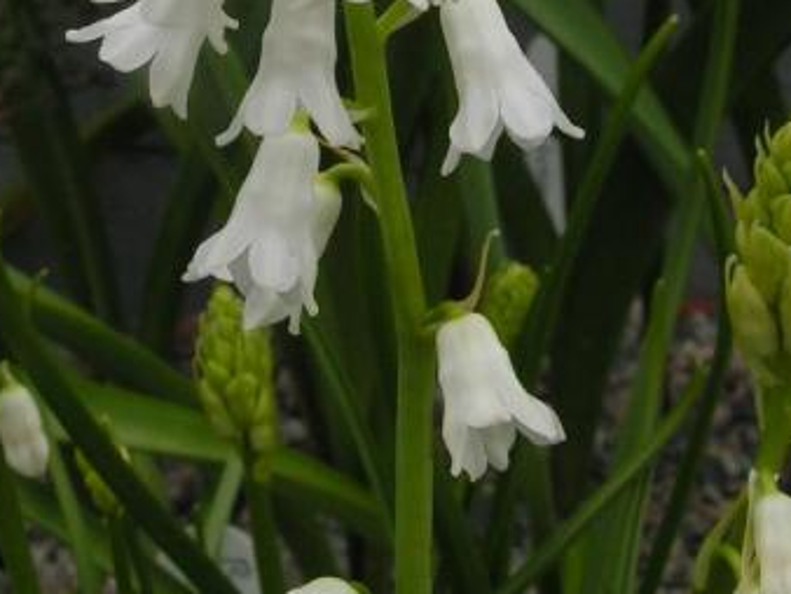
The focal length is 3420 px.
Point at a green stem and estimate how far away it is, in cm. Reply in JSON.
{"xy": [403, 454], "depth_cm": 26.4}
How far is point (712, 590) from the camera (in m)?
0.25
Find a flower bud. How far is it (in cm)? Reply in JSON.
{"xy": [235, 375], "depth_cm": 31.2}
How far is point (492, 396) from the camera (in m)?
0.26
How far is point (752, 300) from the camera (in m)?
0.24
